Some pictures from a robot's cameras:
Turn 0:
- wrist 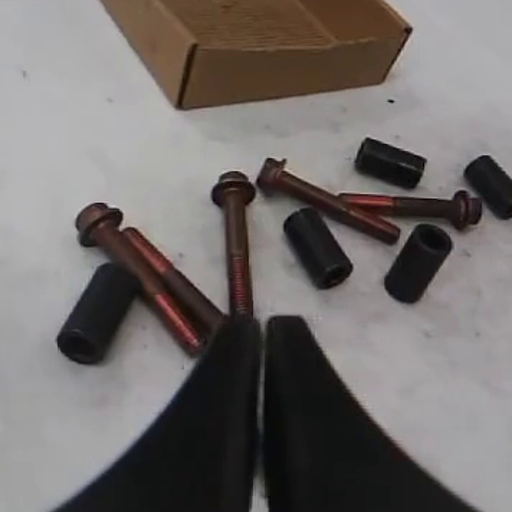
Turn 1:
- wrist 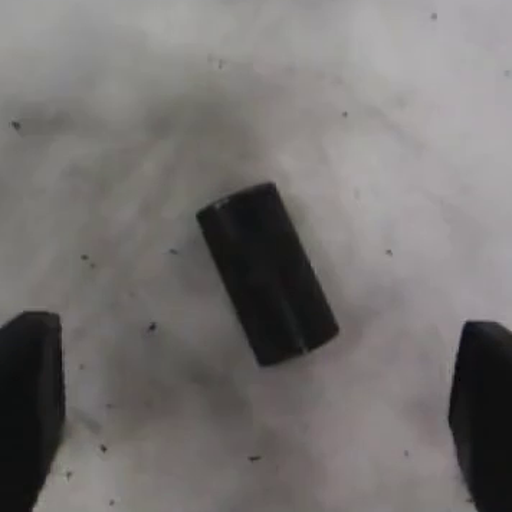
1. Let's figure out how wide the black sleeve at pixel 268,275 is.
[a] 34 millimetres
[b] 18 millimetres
b
